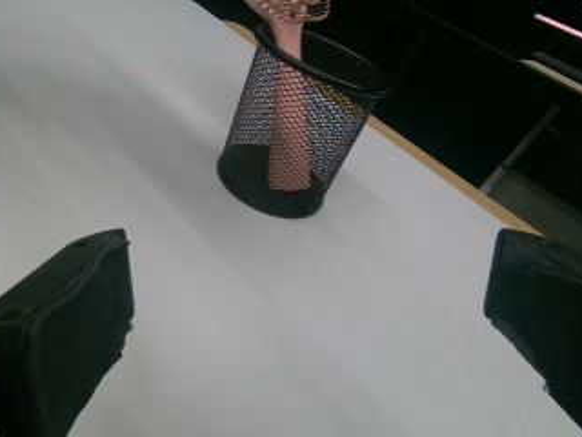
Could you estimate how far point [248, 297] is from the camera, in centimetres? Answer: 20.4 centimetres.
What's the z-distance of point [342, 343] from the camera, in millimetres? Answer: 205 millimetres.
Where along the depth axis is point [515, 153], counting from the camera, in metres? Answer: 1.494 metres.
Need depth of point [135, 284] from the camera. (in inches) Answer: 7.2 inches.
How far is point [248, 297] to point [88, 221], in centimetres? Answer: 9.2 centimetres.
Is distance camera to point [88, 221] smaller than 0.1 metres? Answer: No.
